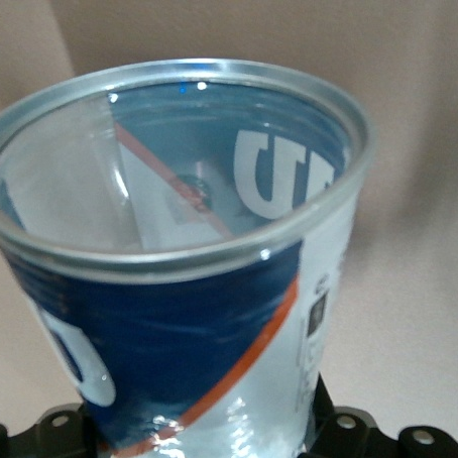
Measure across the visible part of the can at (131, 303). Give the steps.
Actual size ≈ 10.1 cm
Endpoints: (102, 435), (187, 60)
Apparent size = √((187 − 102)² + (435 − 60)²) = 385 px
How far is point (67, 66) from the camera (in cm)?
10.5
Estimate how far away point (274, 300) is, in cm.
6.7
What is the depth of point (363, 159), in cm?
10.9
